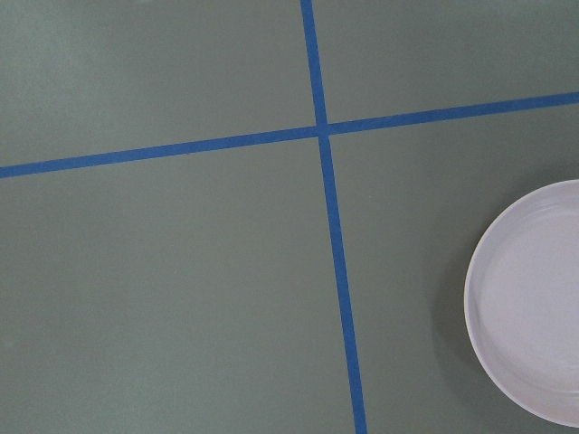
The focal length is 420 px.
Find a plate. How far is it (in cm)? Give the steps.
Location: (521, 285)
Endpoints: (521, 198), (521, 406)
Apparent size = 406 - 198 = 208 px
Physical size ~ 16.8 cm
Distance = focal length * physical size / apparent size = 420 * 16.8 / 208 = 33.9 cm
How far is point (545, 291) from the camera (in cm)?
35.6
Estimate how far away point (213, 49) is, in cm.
38.2
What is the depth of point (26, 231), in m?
0.383
